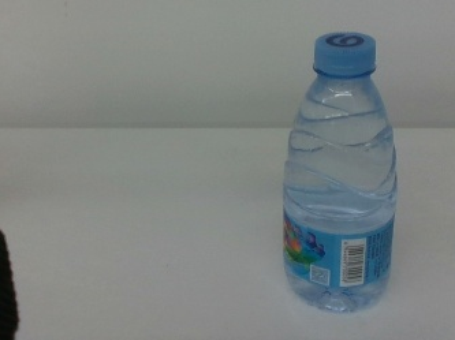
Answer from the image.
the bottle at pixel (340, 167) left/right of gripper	right
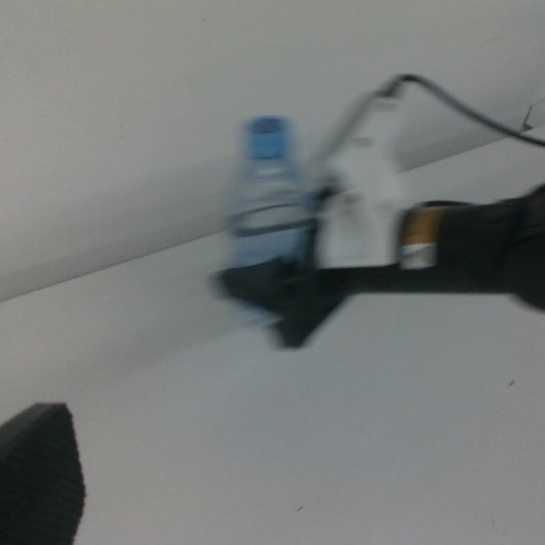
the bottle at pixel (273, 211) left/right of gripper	left
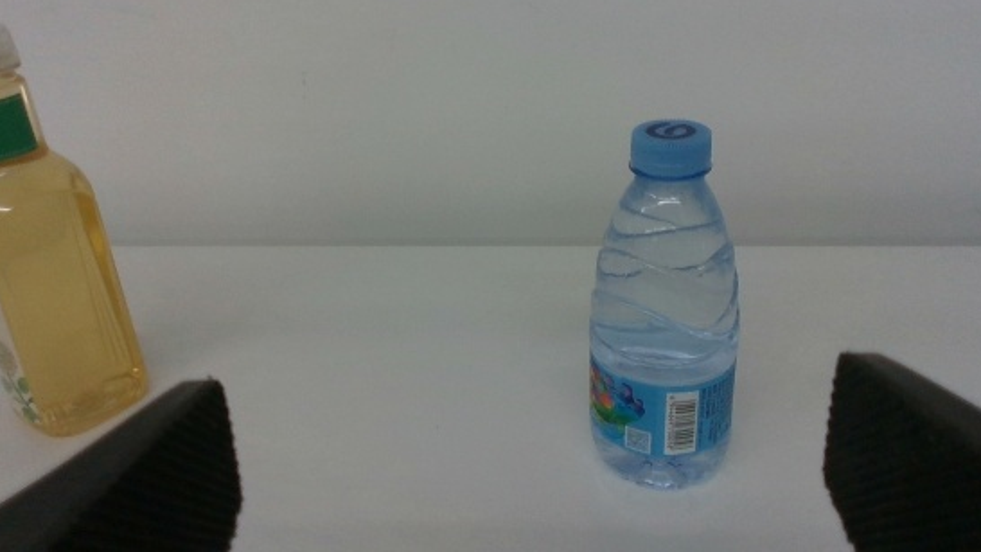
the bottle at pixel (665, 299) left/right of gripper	right
